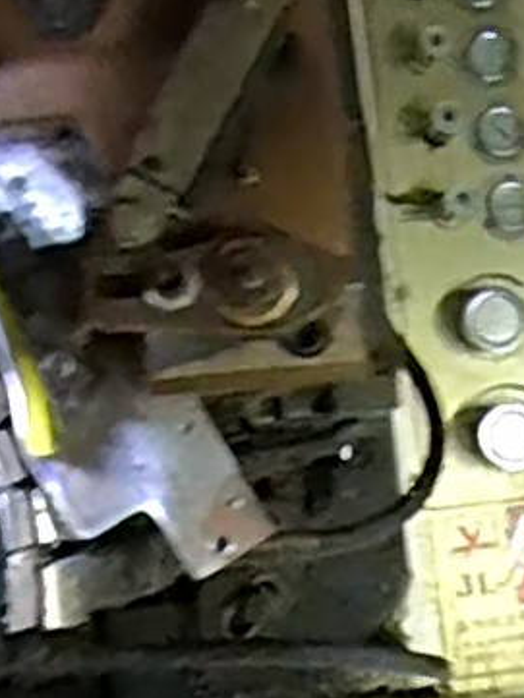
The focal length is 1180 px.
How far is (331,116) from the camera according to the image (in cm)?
56.0

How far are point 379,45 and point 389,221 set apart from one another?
15.3 centimetres

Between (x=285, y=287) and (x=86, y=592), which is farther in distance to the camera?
(x=86, y=592)

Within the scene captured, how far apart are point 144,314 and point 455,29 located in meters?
0.61

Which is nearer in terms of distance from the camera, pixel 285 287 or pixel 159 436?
pixel 285 287

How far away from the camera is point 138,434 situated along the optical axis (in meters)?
0.59

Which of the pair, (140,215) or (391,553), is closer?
(140,215)

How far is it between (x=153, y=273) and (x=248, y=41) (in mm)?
110

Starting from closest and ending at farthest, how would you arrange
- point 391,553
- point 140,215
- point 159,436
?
1. point 140,215
2. point 159,436
3. point 391,553

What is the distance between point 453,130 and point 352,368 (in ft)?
1.65

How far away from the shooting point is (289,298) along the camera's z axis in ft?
1.70

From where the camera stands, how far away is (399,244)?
1.01 m

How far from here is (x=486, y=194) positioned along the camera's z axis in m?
1.03

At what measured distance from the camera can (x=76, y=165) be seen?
0.58m

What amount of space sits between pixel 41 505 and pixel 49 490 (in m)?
0.02

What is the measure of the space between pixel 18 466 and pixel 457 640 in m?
0.52

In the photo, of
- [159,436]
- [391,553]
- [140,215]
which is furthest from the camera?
[391,553]

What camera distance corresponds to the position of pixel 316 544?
2.318 ft

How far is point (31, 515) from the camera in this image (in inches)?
23.85

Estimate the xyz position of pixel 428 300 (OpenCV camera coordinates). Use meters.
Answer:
(0.144, -0.042, 1.020)

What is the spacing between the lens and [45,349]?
52.9 centimetres

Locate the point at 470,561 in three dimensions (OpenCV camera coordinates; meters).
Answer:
(0.177, 0.180, 1.011)

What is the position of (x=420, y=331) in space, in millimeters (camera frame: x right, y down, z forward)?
(138, -15, 1024)
